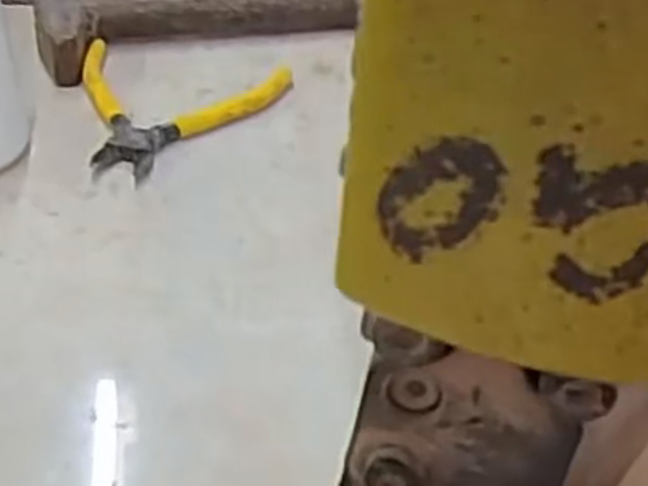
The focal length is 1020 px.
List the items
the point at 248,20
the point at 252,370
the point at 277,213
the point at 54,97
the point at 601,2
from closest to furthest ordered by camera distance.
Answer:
1. the point at 601,2
2. the point at 252,370
3. the point at 277,213
4. the point at 54,97
5. the point at 248,20

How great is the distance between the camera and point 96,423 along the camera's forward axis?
1.119 ft

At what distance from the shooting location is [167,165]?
0.472m

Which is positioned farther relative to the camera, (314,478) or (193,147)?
(193,147)

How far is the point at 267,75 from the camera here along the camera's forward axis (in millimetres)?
546

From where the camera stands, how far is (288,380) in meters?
0.365

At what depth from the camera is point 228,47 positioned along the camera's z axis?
0.567m

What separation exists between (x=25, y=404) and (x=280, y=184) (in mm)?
168

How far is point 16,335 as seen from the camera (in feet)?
1.231

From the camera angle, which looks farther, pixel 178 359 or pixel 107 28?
pixel 107 28

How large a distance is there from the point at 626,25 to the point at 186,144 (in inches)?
16.26

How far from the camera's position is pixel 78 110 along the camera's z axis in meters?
0.509

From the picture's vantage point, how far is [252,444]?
1.112 ft

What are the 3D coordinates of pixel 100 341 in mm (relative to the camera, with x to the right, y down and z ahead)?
(-82, 36, 374)

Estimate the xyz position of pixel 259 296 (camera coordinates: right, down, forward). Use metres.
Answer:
(-0.026, 0.021, 0.404)

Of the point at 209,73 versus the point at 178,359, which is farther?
the point at 209,73

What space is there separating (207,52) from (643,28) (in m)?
0.496

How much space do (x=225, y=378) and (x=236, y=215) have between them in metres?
0.105

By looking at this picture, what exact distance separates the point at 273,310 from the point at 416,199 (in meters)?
0.303

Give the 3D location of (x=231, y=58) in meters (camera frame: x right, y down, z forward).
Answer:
(-0.051, -0.101, 0.558)

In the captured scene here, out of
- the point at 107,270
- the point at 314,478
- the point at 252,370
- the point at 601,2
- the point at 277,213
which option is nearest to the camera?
the point at 601,2

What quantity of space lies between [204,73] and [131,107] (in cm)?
5.5

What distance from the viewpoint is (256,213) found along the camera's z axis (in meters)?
0.451
